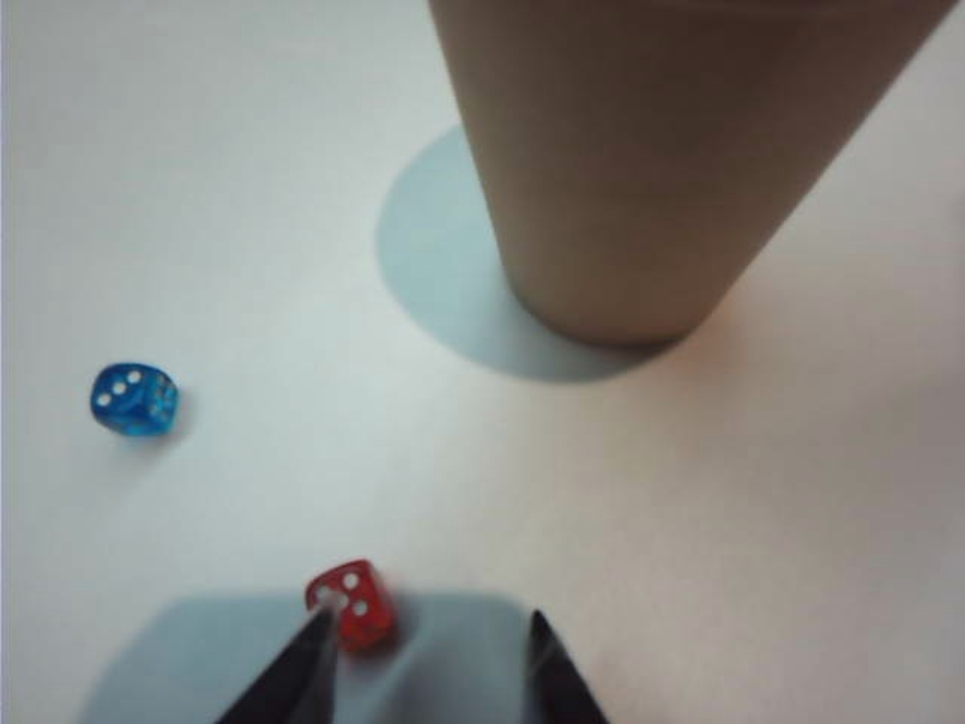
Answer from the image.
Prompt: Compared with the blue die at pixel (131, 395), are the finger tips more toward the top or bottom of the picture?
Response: The finger tips are closer to the bottom edge than the blue die at pixel (131, 395).

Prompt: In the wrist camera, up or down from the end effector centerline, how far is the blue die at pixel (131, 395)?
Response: Go 0.4 in up.

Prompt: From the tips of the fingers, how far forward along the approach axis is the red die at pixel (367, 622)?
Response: Roughly 0.6 in ahead of the tips.

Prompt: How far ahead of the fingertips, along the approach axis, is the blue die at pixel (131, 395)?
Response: The blue die at pixel (131, 395): 1.9 in.

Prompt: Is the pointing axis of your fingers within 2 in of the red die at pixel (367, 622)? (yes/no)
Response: Yes

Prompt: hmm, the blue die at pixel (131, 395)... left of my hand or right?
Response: Left, as far as I can tell.

